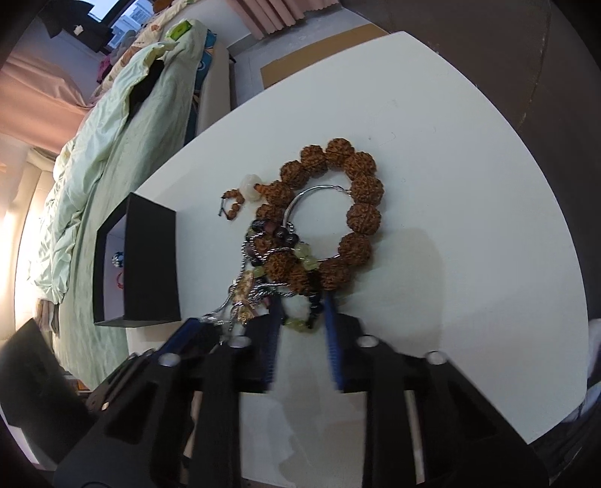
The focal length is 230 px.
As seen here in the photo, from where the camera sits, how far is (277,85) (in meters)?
0.204

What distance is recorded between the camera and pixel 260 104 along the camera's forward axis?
20.6 centimetres

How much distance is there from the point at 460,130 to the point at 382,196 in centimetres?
7.6

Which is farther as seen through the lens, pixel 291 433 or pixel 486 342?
pixel 291 433

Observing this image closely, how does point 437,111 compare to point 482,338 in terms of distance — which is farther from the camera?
point 437,111

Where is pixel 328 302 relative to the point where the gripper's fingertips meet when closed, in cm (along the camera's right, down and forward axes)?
(1.2, -0.6, -1.8)

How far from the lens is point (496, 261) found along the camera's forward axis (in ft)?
0.304

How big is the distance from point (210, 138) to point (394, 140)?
0.196m

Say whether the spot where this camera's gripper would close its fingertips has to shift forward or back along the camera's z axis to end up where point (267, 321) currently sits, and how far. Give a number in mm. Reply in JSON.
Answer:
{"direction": "back", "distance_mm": 31}

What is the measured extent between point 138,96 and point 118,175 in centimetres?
33.5

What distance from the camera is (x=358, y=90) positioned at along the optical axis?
15.7cm

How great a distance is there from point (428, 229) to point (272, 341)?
0.327ft

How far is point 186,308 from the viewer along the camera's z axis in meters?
0.185

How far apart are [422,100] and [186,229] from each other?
0.236 metres

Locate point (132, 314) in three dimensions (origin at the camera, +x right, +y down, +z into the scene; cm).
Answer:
(-13.3, 5.8, 14.0)

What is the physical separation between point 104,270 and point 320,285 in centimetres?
25.5

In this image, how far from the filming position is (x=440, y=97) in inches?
4.90

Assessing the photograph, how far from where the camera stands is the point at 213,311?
16.9 centimetres

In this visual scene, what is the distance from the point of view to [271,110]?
0.196m

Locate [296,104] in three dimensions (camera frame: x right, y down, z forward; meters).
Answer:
(-0.004, -0.123, 0.183)

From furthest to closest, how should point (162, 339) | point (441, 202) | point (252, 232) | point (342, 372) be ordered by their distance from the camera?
point (162, 339) → point (252, 232) → point (441, 202) → point (342, 372)

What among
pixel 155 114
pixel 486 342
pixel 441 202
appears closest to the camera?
pixel 486 342

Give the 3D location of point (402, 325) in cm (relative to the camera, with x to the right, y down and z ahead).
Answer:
(5.5, 4.6, 11.0)

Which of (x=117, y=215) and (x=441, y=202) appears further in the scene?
(x=117, y=215)

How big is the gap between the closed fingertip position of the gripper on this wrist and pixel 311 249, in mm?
36

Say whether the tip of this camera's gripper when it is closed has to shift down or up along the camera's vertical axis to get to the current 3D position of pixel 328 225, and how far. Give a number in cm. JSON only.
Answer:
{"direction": "up", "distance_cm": 4.6}

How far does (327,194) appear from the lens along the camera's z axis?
15.0 centimetres
